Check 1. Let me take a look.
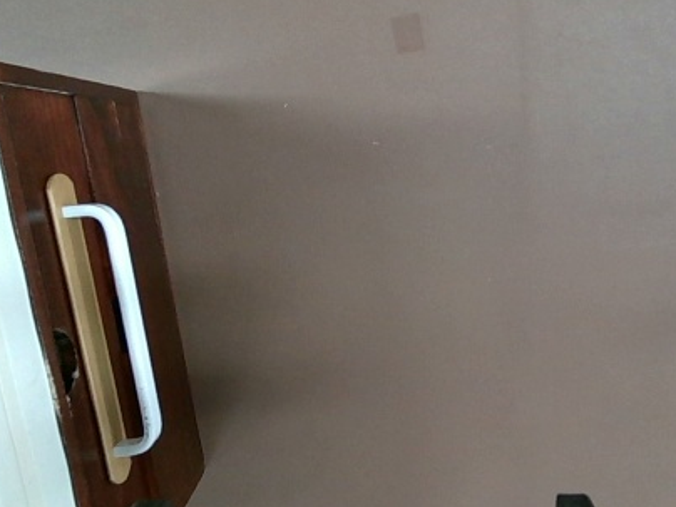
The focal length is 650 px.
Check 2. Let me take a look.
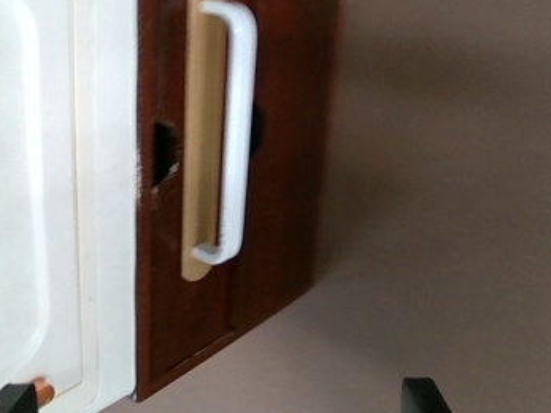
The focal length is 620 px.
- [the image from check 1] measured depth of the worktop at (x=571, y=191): 54.2 cm
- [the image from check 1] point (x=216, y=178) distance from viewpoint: 56.9 cm
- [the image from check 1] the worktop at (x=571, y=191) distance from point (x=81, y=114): 38.5 cm
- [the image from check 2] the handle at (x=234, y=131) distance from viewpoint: 36.8 cm
